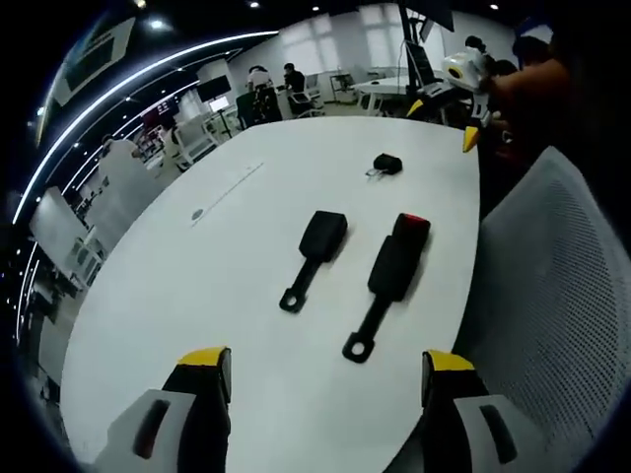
### For this photo, is point (390,152) or point (218,378) closer to the camera?
[A] point (218,378) [B] point (390,152)
A

### For this photo, is point (393,240) or point (229,233) closer to the camera?
[A] point (229,233) [B] point (393,240)
B

### For this photo, is point (203,150) or point (183,375) closer to the camera?
[A] point (203,150) [B] point (183,375)
B

### What distance separates point (229,233) from point (183,375)?
[A] 36.0 cm [B] 18.7 cm [C] 5.0 cm [D] 9.7 cm
A

### Can you measure point (390,152) to point (357,294)?
[A] 38.2 cm [B] 57.0 cm
A

### From this vantage point, how far off is point (357,294)?
[A] 11.8 cm [B] 25.1 cm [C] 53.1 cm [D] 112.5 cm
B

